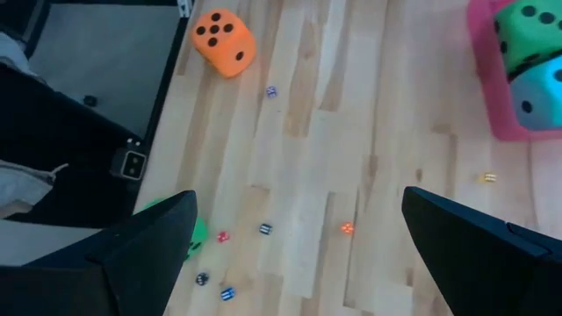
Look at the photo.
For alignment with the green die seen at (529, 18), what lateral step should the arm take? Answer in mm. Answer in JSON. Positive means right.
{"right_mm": 308}
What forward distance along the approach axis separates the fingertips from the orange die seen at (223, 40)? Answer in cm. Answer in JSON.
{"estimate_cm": 38.0}
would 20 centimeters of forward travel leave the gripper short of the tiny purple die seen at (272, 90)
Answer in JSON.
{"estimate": true}
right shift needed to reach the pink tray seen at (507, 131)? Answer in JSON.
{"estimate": true}
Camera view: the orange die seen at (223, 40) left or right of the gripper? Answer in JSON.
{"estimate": "left"}
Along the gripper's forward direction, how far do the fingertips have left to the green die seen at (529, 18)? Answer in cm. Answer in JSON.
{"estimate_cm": 30.5}
